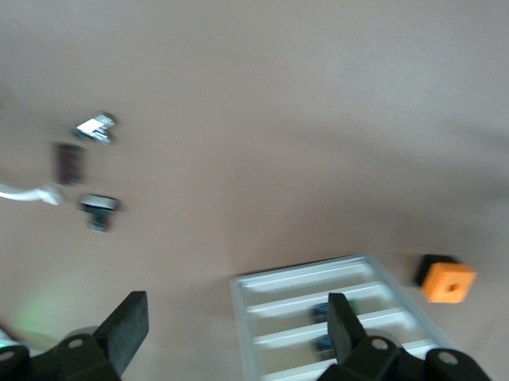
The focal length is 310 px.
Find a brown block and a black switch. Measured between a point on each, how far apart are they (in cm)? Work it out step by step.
Brown block: at (68, 163), depth ≈ 47.0 cm
Black switch: at (99, 212), depth ≈ 50.0 cm
Difference across the image ≈ 8.3 cm
Depth difference = 50.0 - 47.0 = 3.0 cm
Total distance = √(difference across the image² + depth difference²) = √(8.3² + 3.0²) = 8.8 cm
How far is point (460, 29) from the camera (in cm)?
48.7
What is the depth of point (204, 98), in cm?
48.1
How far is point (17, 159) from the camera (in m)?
0.481
